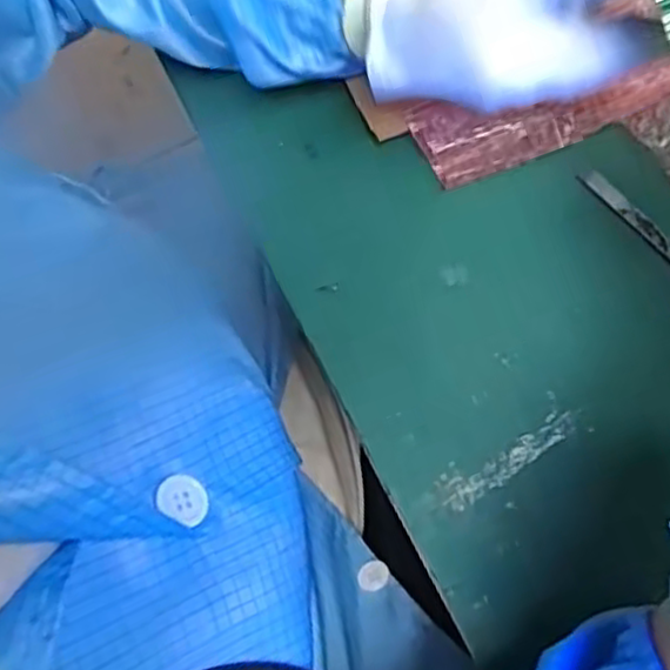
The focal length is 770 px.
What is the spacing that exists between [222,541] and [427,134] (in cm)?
19.6

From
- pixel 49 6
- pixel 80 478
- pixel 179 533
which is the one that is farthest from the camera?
pixel 49 6

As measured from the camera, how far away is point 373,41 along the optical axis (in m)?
0.280

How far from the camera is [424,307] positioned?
0.366m

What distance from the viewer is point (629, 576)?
345 millimetres

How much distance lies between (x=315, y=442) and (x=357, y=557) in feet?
0.271

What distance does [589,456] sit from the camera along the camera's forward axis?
352mm

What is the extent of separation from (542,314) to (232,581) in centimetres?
17.1

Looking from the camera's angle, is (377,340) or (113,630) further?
(377,340)

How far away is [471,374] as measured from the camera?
1.177ft

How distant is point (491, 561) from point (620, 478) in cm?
6.8

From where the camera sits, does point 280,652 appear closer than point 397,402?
Yes

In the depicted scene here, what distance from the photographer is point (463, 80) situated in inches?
10.62

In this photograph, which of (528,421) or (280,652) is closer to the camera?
(280,652)

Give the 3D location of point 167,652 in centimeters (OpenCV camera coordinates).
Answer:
(-5.2, 10.2, 28.2)

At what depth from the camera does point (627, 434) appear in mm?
349

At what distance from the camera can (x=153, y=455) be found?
12.06 inches

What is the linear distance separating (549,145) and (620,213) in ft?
0.156

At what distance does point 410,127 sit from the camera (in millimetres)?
359

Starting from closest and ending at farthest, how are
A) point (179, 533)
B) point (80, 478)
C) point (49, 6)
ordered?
point (80, 478), point (179, 533), point (49, 6)

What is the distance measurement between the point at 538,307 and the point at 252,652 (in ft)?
0.598

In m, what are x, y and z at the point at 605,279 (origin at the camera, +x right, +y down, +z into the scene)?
(0.128, -0.026, 0.350)

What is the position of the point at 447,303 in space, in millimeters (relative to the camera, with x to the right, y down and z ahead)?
(54, -15, 364)
